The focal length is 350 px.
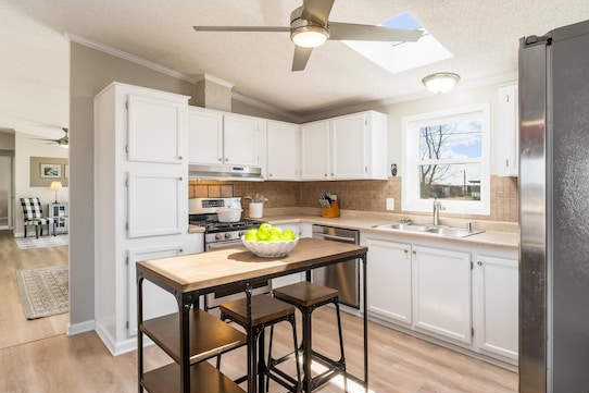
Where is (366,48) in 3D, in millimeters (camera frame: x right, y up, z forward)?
(611, 1266, 2996)

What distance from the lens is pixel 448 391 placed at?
2334 millimetres

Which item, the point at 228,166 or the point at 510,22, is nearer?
the point at 510,22

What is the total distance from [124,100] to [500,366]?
349 centimetres

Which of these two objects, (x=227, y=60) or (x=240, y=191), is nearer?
(x=227, y=60)

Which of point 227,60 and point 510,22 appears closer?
point 510,22

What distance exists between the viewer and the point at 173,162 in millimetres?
3026

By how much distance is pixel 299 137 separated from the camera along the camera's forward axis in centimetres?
459

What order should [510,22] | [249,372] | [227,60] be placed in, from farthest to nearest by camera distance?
[227,60] → [510,22] → [249,372]

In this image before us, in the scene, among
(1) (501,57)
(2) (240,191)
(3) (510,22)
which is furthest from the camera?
(2) (240,191)

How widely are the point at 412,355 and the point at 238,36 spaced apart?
2.92 metres

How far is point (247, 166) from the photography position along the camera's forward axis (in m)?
4.04

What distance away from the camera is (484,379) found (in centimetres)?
248

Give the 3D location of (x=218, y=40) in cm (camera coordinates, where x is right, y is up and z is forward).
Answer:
(-66, 135, 297)

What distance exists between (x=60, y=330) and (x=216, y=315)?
1415 millimetres

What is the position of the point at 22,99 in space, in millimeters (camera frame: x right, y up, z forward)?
(-4150, 1474, 5088)

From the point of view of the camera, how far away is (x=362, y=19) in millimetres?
2391

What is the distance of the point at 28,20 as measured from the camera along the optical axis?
2758 mm

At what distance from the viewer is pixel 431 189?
3.83 meters

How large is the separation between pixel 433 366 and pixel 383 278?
868 mm

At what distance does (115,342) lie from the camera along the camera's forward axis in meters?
2.75

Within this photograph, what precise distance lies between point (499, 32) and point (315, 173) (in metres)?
2.43

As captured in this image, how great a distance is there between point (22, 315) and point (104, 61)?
2.68 meters
